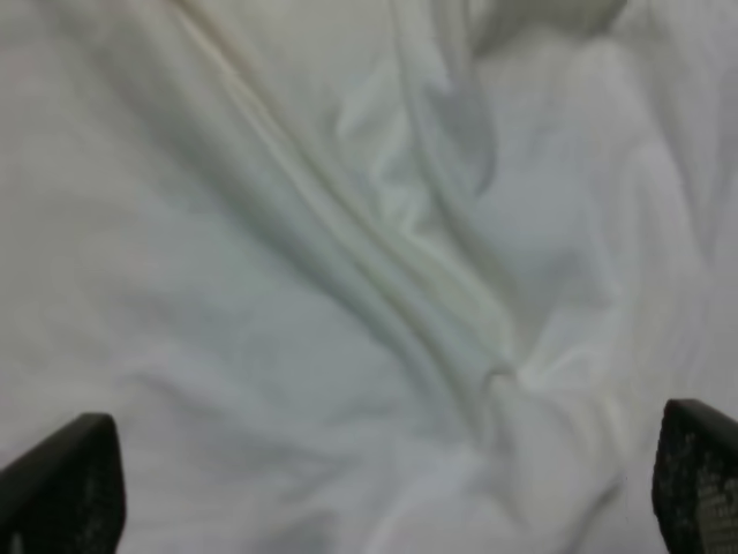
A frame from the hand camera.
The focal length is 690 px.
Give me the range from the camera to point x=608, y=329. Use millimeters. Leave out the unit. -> 238
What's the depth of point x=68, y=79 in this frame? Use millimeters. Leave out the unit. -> 231
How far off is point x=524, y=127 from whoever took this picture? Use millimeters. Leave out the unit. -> 234
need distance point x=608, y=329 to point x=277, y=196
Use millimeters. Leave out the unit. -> 121
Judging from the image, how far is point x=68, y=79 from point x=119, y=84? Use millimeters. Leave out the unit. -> 17
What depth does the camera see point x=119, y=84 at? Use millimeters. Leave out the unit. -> 231
